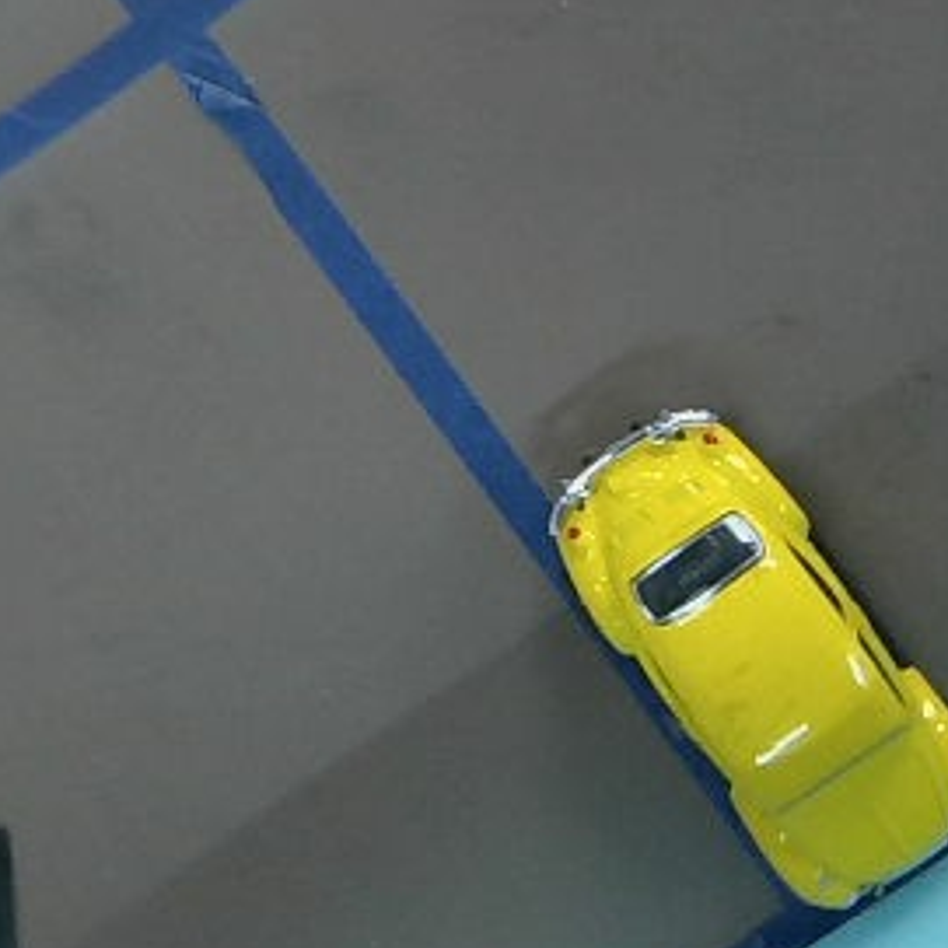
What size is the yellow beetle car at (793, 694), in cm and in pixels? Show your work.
Physical size ≈ 10.3 cm
Edges: (612, 446), (915, 862)
Size in pixels = √((915 − 612)² + (862 − 446)²) = 515 px
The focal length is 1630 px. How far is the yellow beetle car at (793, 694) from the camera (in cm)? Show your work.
Distance from the camera = focal length × physical size / size in pixels = 1630 × 10.3 / 515 = 32.6 cm
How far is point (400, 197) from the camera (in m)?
0.332
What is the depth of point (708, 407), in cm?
33.9
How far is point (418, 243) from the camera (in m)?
0.333
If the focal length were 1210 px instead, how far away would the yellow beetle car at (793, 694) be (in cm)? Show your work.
Distance from the camera = focal length × physical size / size in pixels = 1210 × 10.3 / 515 = 24.2 cm
